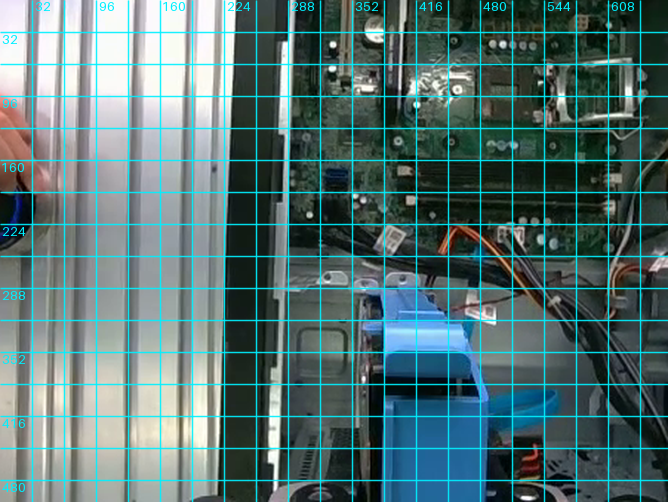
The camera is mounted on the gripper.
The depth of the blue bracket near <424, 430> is 11 centimetres.
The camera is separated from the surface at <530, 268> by 37 centimetres.
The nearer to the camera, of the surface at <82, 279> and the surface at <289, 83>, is the surface at <289, 83>.
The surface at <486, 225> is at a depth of 41 centimetres.
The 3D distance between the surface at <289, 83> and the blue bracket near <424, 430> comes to 20 centimetres.
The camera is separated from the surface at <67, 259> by 45 centimetres.
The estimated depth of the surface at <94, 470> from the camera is 45 centimetres.
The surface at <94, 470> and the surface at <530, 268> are 35 centimetres apart.
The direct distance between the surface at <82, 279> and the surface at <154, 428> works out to 12 centimetres.
